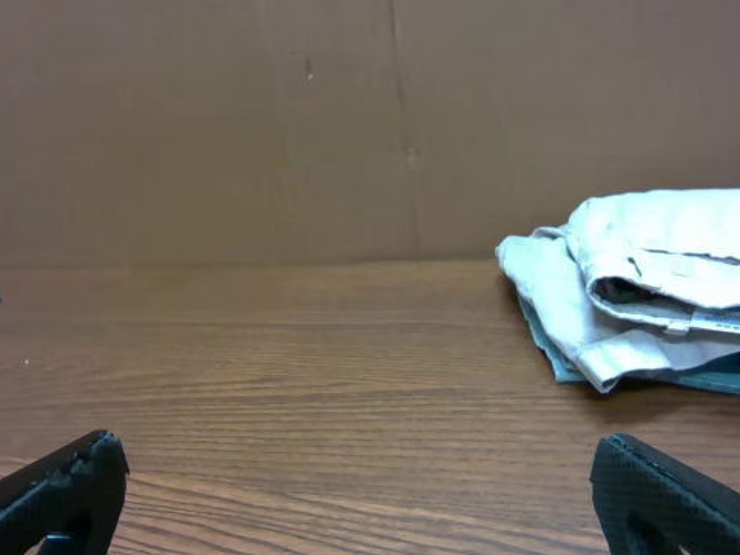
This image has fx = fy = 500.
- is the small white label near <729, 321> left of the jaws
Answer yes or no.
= No.
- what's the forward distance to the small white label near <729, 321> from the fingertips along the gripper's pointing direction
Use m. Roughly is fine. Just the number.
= 0.20
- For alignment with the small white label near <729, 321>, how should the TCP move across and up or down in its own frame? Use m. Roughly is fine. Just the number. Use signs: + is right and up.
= 0.23, -0.08
